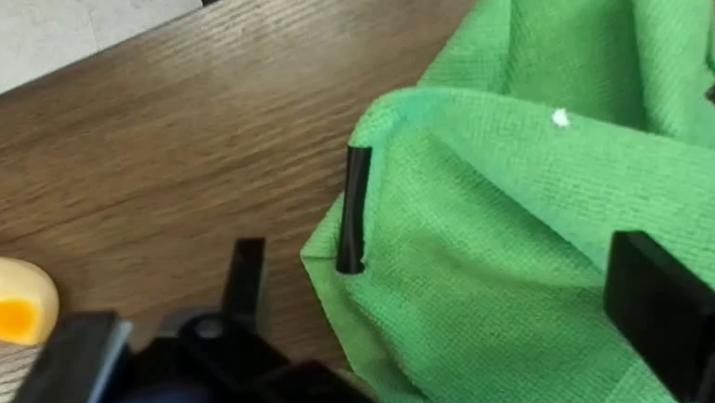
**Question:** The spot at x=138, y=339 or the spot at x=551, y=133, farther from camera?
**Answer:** the spot at x=138, y=339

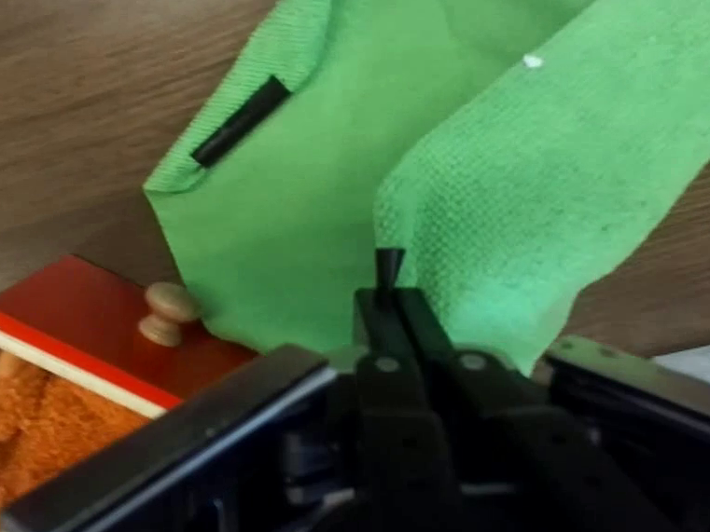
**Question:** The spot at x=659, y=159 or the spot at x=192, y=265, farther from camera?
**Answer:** the spot at x=192, y=265

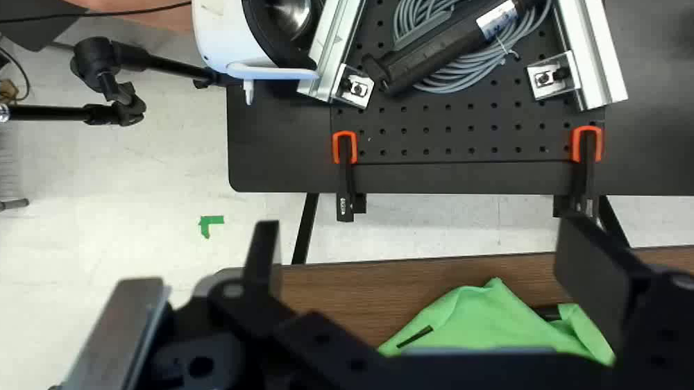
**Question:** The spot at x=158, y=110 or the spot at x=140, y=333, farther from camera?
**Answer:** the spot at x=158, y=110

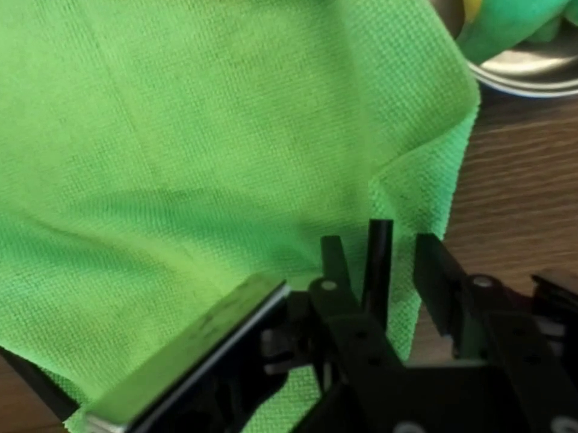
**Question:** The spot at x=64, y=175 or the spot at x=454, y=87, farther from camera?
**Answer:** the spot at x=64, y=175

